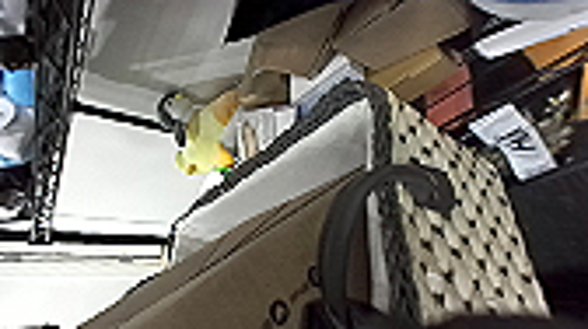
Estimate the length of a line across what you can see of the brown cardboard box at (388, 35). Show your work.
Physical size ≈ 13.7 cm
Endpoints: (337, 35), (449, 35)
Apparent size = 449 - 337 = 112 px
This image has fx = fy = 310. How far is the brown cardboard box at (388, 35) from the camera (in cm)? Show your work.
Distance = focal length × physical size / apparent size = 310 × 13.7 / 112 = 37.9 cm
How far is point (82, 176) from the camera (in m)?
1.184
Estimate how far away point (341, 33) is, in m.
0.398
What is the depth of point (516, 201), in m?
0.797
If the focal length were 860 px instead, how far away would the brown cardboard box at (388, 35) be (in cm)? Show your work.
Distance = focal length × physical size / apparent size = 860 × 13.7 / 112 = 105.2 cm
